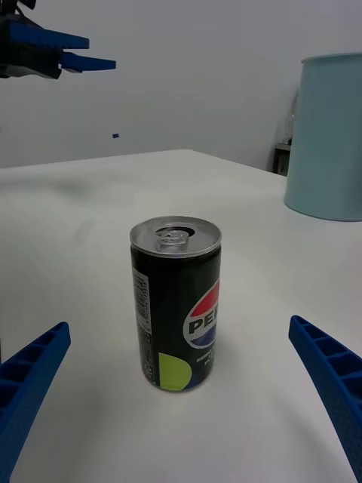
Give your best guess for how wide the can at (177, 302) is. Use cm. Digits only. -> 4.9
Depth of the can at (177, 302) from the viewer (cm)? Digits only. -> 15.8
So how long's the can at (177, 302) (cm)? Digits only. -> 11.3
